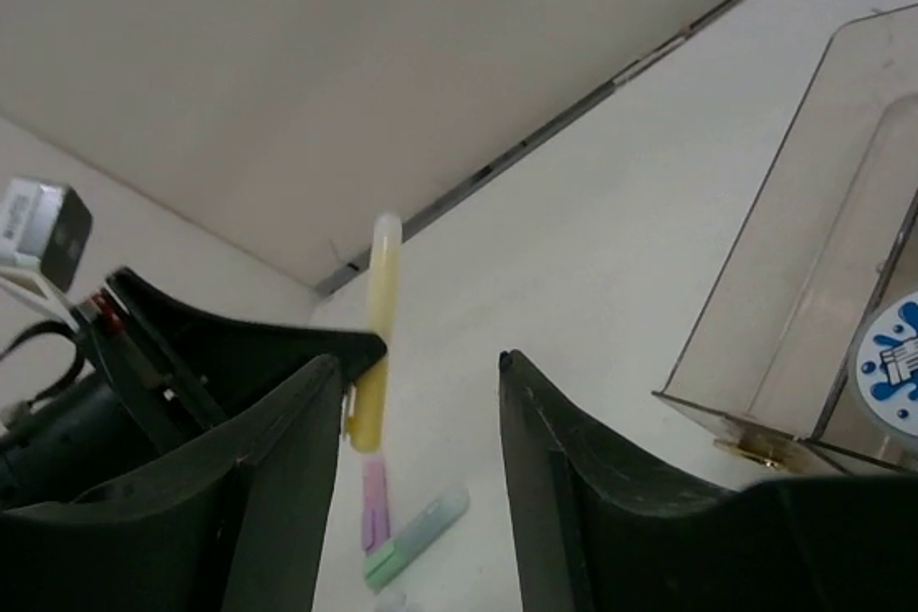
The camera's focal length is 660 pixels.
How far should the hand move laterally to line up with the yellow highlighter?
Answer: left: 1.1 in
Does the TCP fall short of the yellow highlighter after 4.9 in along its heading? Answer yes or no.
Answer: no
